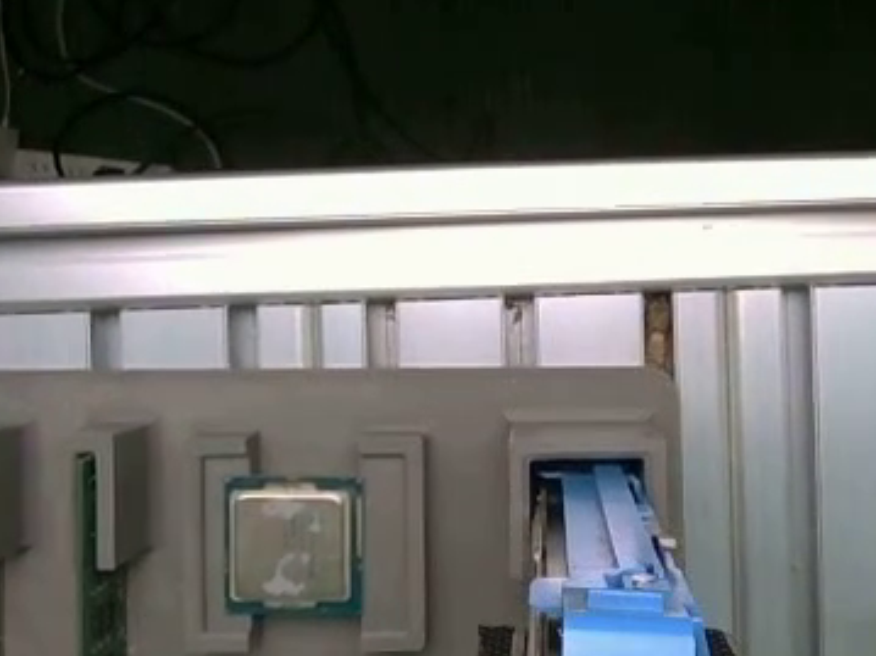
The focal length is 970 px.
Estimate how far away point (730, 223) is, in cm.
28.1
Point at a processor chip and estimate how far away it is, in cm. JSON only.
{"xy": [294, 564], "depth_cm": 25.8}
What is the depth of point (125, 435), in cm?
25.4
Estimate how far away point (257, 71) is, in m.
1.10
